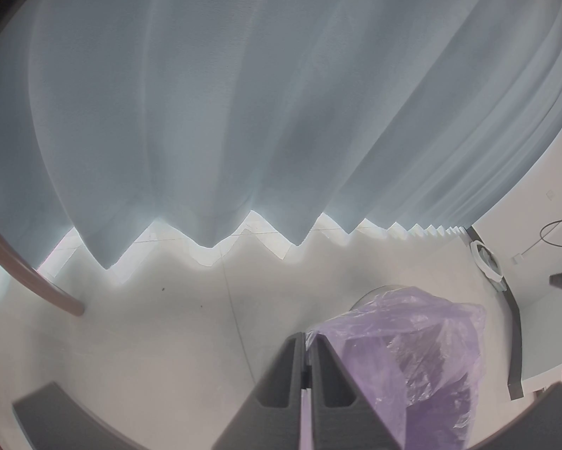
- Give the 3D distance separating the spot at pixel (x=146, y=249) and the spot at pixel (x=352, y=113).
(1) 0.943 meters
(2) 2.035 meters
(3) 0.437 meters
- (3)
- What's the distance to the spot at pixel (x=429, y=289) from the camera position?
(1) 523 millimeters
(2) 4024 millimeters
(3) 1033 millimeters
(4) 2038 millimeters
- (1)
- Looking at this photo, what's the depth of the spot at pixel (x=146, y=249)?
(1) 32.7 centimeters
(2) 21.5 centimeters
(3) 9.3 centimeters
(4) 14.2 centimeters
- (1)
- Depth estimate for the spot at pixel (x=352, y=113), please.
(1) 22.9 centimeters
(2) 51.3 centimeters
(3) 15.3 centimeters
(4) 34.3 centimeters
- (1)
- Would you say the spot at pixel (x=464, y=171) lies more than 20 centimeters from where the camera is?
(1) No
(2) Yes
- (2)
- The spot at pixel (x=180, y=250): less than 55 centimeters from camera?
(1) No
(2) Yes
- (2)
